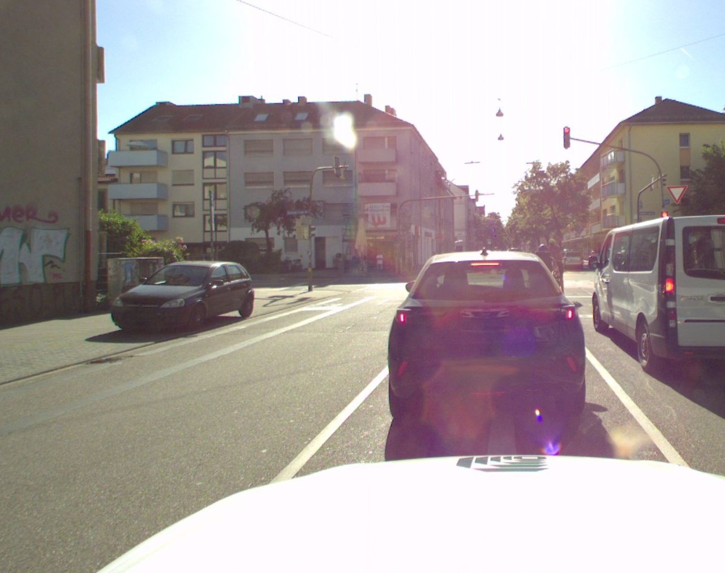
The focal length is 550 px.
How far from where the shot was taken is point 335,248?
4939 centimetres

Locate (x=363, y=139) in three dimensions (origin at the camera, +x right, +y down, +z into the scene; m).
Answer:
(0.45, -12.57, 47.97)

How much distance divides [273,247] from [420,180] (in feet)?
47.2

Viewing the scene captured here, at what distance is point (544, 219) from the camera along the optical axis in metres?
56.9

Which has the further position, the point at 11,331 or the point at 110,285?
the point at 110,285

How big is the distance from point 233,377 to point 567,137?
688 inches

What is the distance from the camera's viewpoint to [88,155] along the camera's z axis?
16439 mm

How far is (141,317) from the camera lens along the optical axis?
40.9 ft

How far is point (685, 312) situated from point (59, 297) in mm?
14907

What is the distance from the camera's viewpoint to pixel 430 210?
58.6 metres

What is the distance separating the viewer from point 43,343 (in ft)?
38.3

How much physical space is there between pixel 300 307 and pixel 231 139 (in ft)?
121

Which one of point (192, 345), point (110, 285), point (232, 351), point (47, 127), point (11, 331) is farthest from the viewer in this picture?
point (110, 285)

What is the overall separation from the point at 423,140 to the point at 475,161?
7.85 m

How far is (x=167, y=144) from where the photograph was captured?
52497 mm

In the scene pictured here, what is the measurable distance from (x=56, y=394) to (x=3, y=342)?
17.3 feet

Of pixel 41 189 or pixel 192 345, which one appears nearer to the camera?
pixel 192 345

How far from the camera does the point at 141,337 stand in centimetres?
1229

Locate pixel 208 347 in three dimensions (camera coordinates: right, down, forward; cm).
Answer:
(-246, 101, 1046)

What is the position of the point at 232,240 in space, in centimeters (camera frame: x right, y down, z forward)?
(-1038, -409, 5132)

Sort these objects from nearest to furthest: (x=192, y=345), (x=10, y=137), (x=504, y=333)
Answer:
1. (x=504, y=333)
2. (x=192, y=345)
3. (x=10, y=137)

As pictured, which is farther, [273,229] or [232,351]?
[273,229]

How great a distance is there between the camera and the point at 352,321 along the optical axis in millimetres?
12858
